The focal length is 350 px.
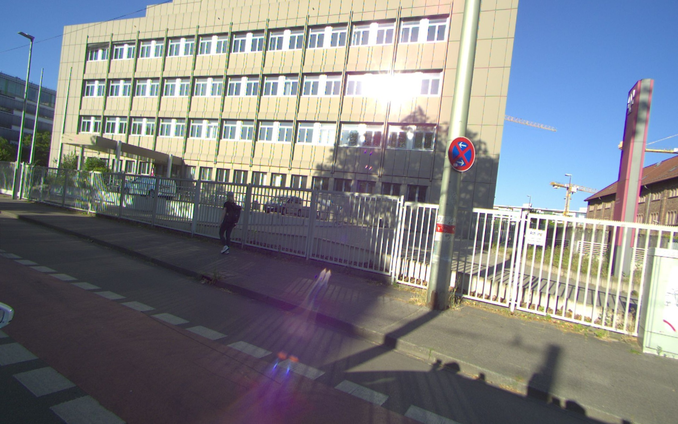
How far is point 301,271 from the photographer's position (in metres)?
8.57

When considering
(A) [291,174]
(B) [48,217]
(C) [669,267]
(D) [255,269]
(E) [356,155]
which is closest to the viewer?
(C) [669,267]

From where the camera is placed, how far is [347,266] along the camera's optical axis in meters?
8.63

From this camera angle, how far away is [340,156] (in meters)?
33.4

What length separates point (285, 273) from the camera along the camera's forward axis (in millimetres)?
8087

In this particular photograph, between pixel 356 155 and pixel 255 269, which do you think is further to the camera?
pixel 356 155

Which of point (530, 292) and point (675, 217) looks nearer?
point (530, 292)

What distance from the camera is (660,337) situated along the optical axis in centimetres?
519

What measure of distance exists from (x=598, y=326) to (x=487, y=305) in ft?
5.84

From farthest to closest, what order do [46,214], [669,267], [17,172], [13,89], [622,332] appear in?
[13,89], [17,172], [46,214], [622,332], [669,267]

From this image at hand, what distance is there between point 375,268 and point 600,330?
14.8ft

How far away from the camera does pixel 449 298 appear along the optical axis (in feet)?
21.5

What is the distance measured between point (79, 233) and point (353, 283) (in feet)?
29.5

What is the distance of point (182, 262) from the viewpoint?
827cm

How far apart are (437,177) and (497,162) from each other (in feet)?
15.9

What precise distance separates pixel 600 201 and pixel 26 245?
87.6m

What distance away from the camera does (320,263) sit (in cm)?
914

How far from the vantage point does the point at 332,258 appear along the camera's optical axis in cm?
944

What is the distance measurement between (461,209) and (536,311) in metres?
2.31

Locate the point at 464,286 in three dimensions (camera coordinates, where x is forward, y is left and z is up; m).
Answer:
(7.40, -2.64, -1.32)

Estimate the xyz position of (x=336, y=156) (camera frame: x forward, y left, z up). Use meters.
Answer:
(33.57, 0.39, 6.05)

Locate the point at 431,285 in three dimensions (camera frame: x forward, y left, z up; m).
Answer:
(7.88, -2.05, -1.38)

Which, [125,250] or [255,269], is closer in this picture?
[255,269]
